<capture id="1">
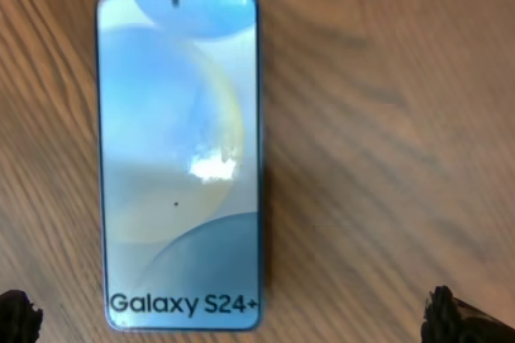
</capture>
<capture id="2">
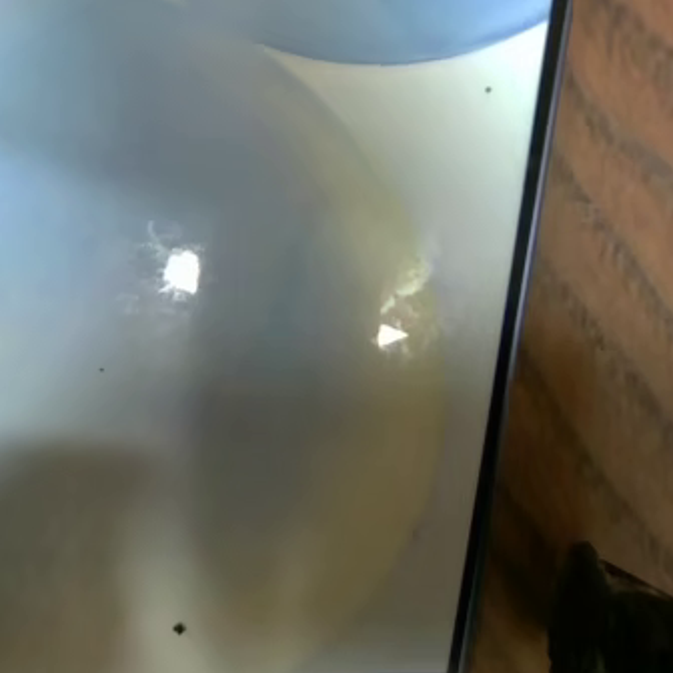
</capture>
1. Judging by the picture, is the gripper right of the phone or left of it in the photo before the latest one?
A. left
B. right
B
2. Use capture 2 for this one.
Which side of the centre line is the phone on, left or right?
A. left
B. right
A
